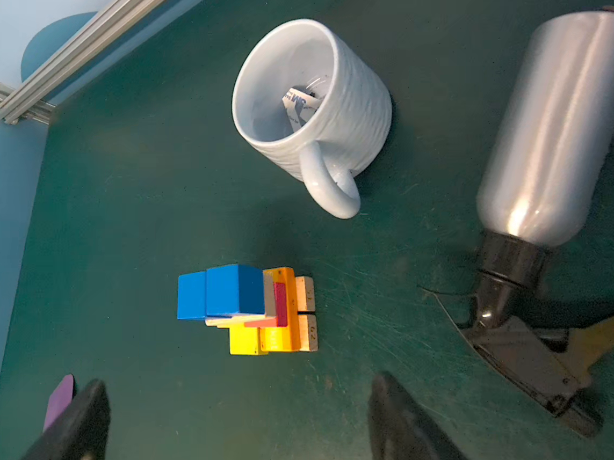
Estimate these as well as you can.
- the camera and the silver spray bottle at [564, 128] less than 3.5 inches apart? Answer yes or no.
- No
- Report the depth value at point [210, 57].
- 16.8 inches
- If I'm looking through this camera, how far away is the tower at [245, 309]?
- 9.5 inches
- Find the distance between point [575, 371] and the camera.
- 8.5 inches
- Checking: how far is point [75, 175] from my camera right now?
- 22.3 inches
- Straight-line distance, the silver spray bottle at [564, 128] to the tower at [245, 309]?
- 7.6 inches
- Depth reading at point [120, 114]?
- 20.5 inches
